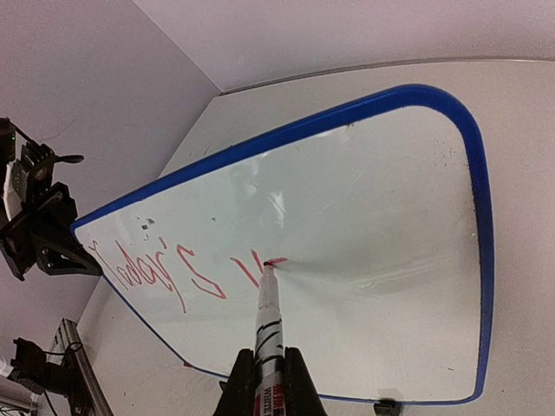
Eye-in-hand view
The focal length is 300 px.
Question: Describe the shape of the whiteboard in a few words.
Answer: Rectangle with rounded corners

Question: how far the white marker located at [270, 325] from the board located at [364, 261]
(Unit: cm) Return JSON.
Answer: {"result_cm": 4.4}

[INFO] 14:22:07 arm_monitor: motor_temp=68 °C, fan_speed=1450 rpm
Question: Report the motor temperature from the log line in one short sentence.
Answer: The motor temperature is 68 °C.

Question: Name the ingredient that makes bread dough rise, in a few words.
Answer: Yeast, usually

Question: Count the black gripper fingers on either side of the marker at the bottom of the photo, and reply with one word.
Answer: Two

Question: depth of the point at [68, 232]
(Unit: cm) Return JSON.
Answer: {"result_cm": 24.4}

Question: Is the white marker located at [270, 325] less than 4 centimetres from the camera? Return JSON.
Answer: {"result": false}

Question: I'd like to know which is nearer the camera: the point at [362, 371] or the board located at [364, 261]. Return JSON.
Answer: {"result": "board located at [364, 261]"}

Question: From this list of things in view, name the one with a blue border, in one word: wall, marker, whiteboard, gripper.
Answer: Whiteboard

